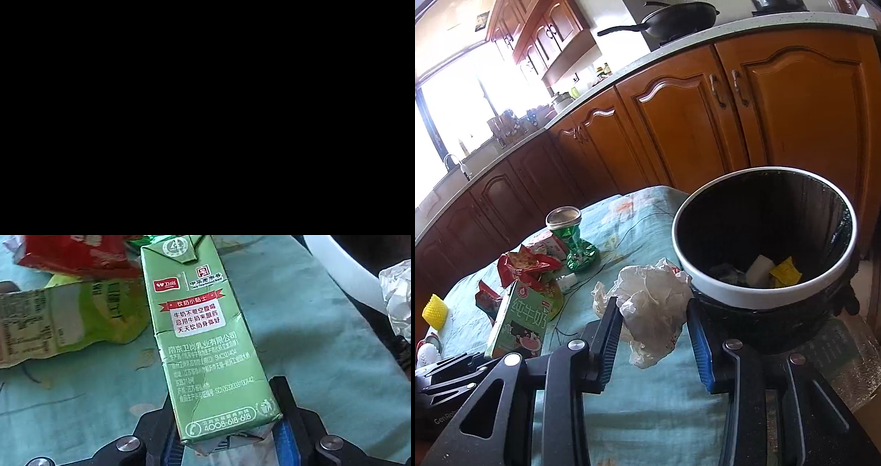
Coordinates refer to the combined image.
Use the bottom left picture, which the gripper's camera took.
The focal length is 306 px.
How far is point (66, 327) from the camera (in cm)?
17.1
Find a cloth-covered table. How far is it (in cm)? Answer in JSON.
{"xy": [26, 415], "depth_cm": 14.1}
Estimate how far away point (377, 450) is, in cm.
16.3
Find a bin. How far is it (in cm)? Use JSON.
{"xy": [344, 261], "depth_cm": 25.3}
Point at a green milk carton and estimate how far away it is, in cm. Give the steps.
Pixel: (205, 335)
Edge pixels: (159, 352), (245, 320)
Apparent span = sqrt((245 - 159)**2 + (352 - 320)**2) = 92 px
Actual span ~ 3.1 cm
Distance from the camera = focal length * actual span / apparent span = 306 * 3.1 / 92 = 10.3 cm
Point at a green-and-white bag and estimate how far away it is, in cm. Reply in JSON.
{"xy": [51, 321], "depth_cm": 16.6}
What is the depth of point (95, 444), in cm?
14.2
